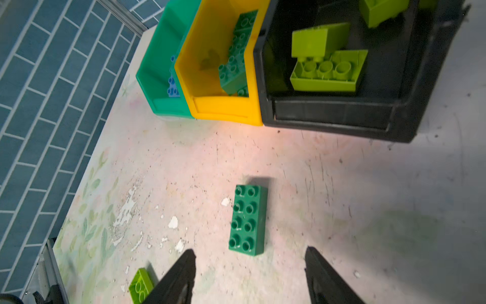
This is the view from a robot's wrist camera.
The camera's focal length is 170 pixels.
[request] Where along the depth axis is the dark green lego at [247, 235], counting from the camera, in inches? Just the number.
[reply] 6.7
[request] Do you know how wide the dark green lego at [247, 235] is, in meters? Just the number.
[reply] 0.035
